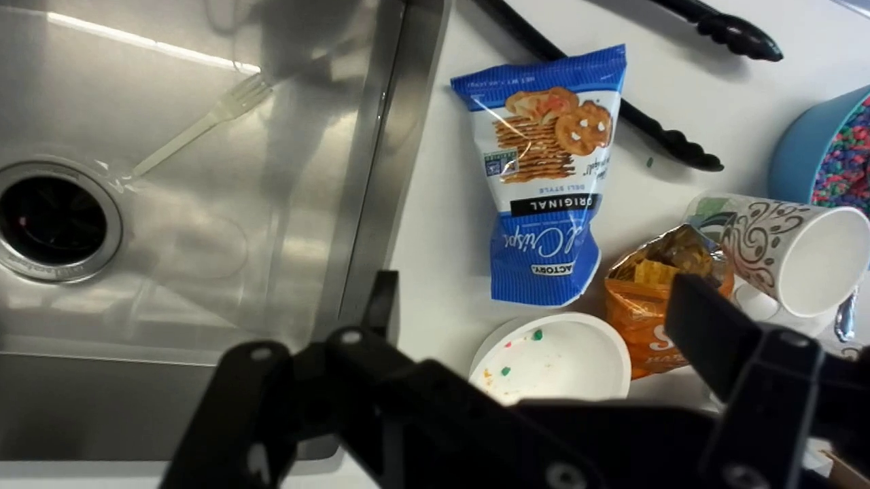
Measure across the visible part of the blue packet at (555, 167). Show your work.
Real size ≈ 16.2 cm
Opposite edges: (537, 64), (578, 296)
Size in pixels = √((578 − 537)² + (296 − 64)²) = 236 px
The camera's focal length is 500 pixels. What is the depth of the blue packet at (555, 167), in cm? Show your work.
Depth = focal length × real size ÷ size in pixels = 500 × 16.2 ÷ 236 = 34.3 cm
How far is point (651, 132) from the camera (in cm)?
38.3
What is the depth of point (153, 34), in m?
0.456
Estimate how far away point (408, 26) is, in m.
0.466
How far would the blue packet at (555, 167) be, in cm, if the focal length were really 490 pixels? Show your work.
Depth = focal length × real size ÷ size in pixels = 490 × 16.2 ÷ 236 = 33.6 cm
